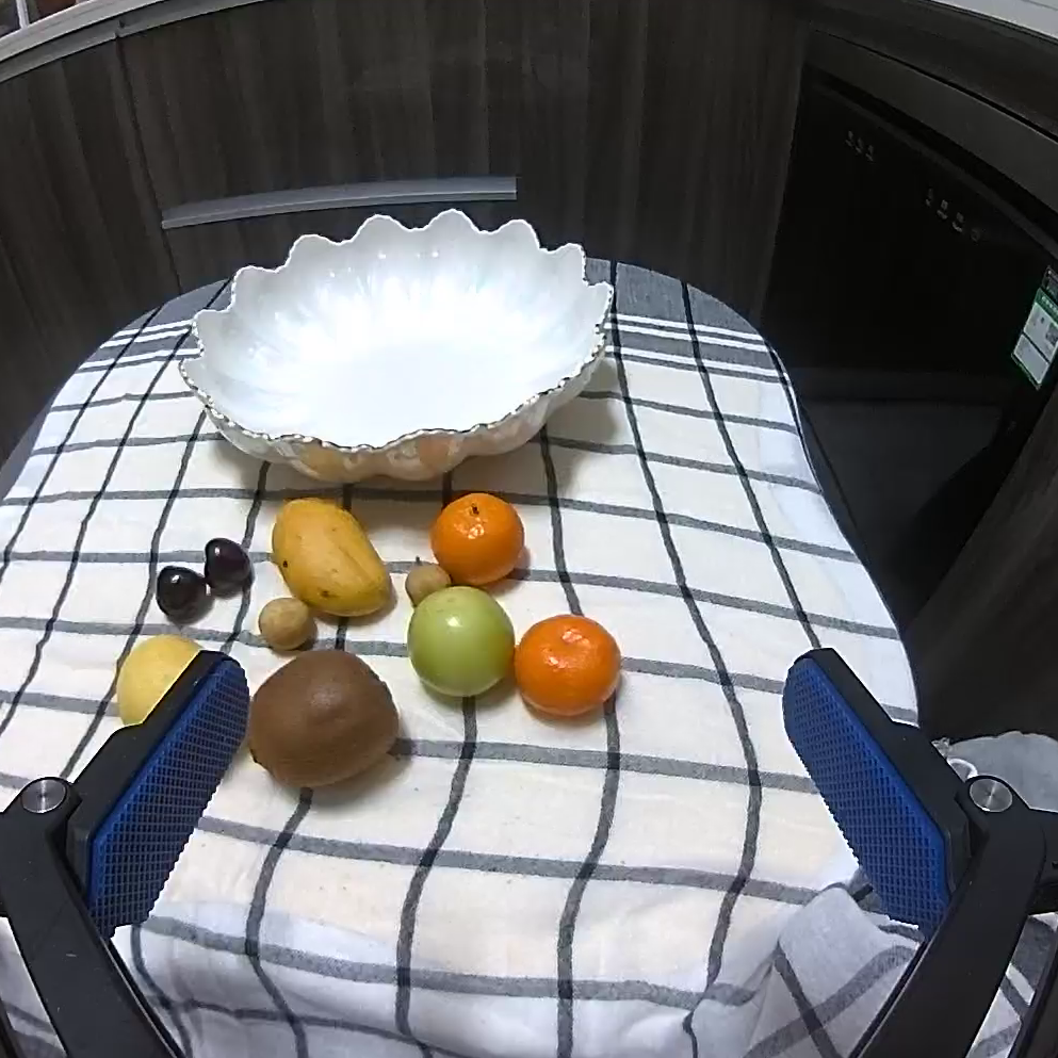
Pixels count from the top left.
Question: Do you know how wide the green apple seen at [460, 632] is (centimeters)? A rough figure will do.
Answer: 5

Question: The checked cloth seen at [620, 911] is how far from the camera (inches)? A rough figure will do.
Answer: 8

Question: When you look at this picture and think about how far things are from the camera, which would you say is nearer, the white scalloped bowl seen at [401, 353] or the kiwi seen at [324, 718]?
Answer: kiwi

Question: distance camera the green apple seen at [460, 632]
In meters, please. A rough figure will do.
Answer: 0.27

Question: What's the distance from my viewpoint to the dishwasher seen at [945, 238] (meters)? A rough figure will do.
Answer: 0.48

